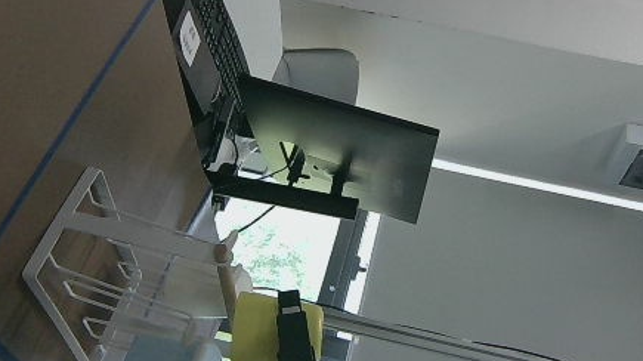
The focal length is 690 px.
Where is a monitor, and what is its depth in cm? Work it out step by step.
Location: (343, 153)
Edge pixels: (252, 134), (424, 184)
Apparent size = sqrt((424 - 252)^2 + (184 - 134)^2) = 179 px
True size: about 31.2 cm
Distance = focal length * true size / apparent size = 690 * 31.2 / 179 = 120.3 cm
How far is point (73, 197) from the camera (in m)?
0.678
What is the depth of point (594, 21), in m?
2.405
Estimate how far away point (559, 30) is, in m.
2.382
